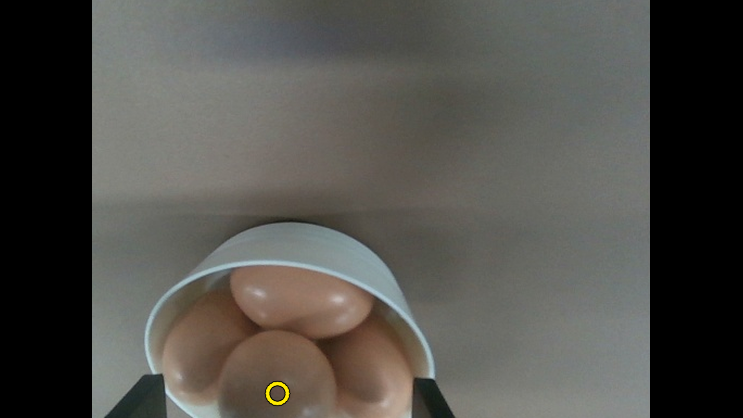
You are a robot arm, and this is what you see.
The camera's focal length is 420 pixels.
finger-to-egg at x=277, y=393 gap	0.9 inches
